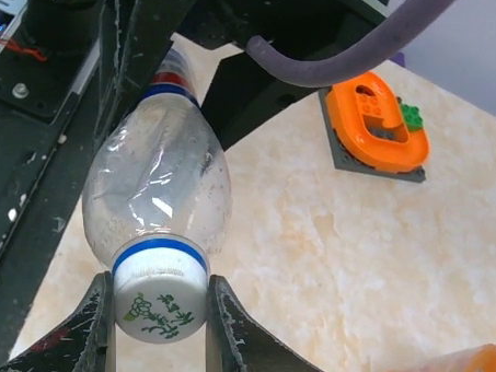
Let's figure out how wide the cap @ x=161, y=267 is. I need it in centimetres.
2.6 centimetres wide.
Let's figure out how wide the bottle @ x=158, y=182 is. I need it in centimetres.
5.6 centimetres wide.
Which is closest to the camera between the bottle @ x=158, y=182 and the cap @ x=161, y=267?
The cap is closer.
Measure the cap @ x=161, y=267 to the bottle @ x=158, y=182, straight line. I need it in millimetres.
Roughly 40 millimetres.
